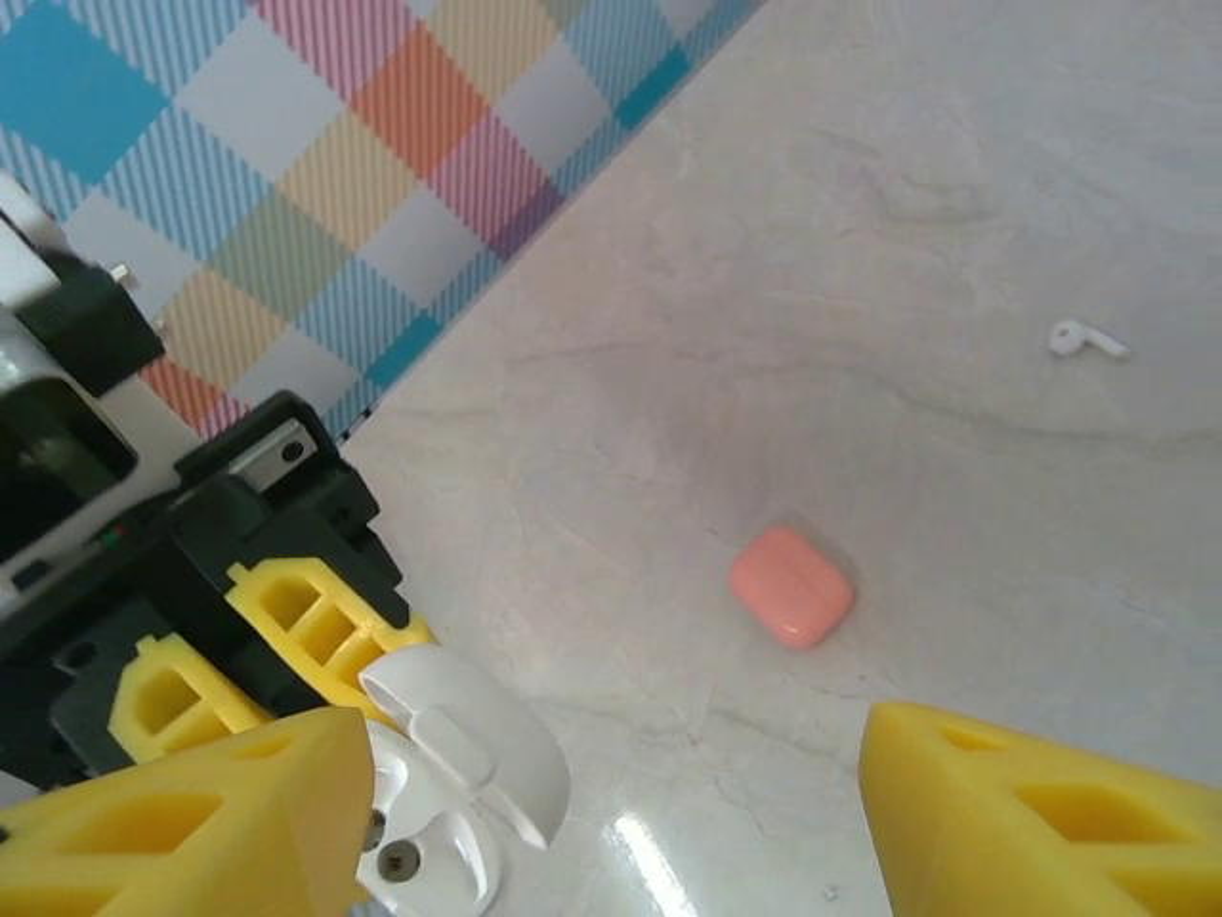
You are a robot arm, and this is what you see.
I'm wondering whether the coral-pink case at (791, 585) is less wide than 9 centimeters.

Yes.

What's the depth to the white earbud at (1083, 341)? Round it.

Estimated at 35 centimeters.

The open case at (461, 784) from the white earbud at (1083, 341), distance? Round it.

About 35 centimeters.

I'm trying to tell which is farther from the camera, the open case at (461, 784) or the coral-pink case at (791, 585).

The coral-pink case is the more distant one.

